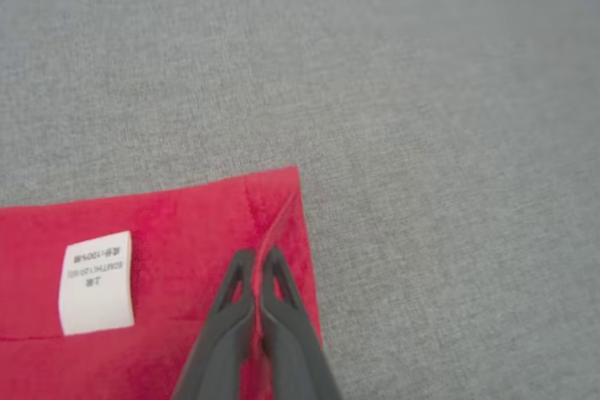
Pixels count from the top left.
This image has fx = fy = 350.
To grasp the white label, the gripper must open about 2.2 centimeters.
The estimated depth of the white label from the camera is 10.7 centimeters.
